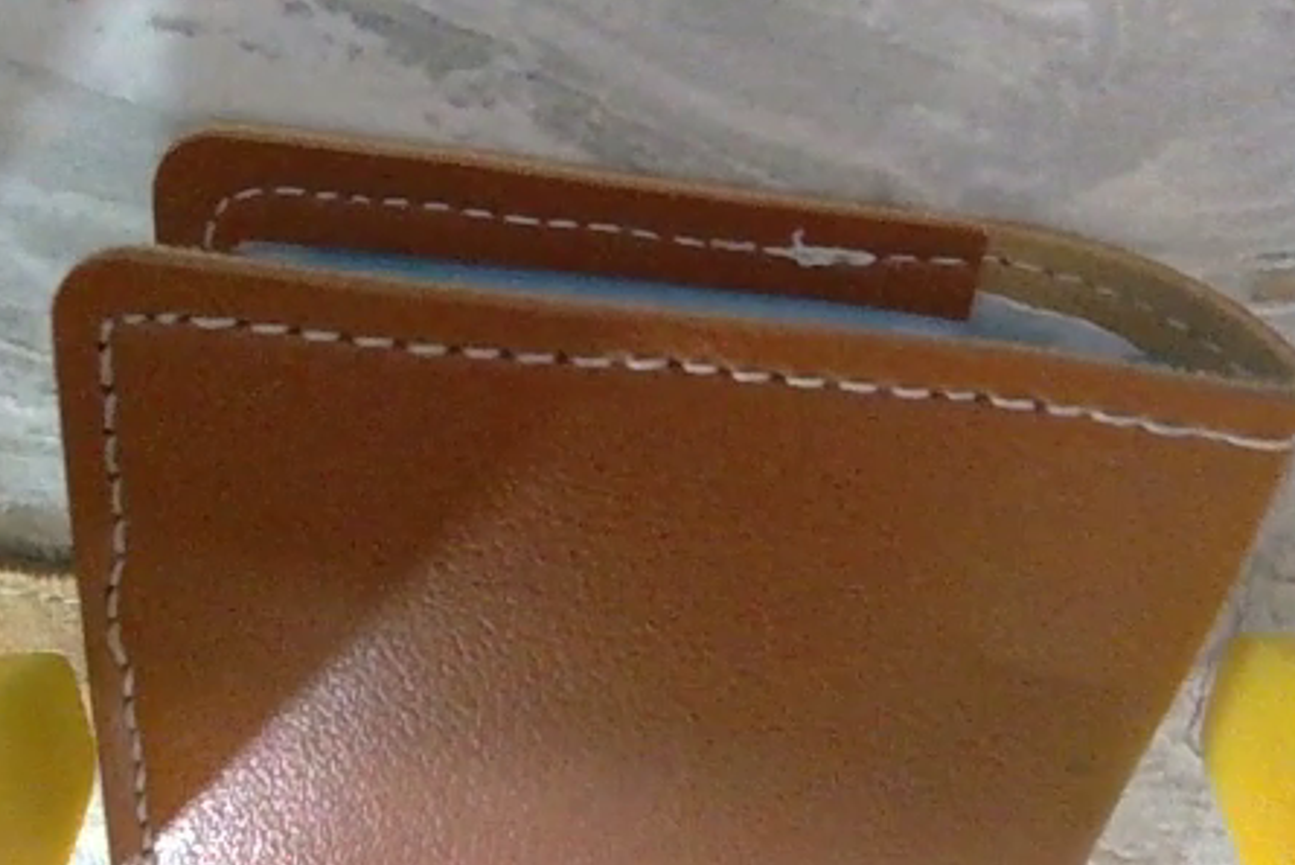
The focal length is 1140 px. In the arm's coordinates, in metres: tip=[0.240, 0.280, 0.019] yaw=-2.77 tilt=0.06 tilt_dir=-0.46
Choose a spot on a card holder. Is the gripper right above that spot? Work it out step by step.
Card holder: at (664, 592)
Where the gripper would land: (651, 703)
Offset right in the image: about 0.001 m
Offset up in the image: about 0.022 m
Image right, in the arm's axes = (cos(yaw), sin(yaw)) = (cos(-2.77), sin(-2.77)) = (-0.932, -0.363)
Image up, in the arm's axes = (-sin(yaw), cos(yaw)) = (0.363, -0.932)
Move = offset right * image right + offset up * image up = 0.001 * (-0.932, -0.363) + 0.022 * (0.363, -0.932) = (0.007, -0.021) m
Goal = tip + move = (0.240, 0.280) + (0.007, -0.021) = (0.247, 0.259) m
Length of the move = sqrt(0.007^2 + (-0.021)^2) = 0.022 m
Lined up (within 0.02 m)? 0.022 >= 0.02, so no
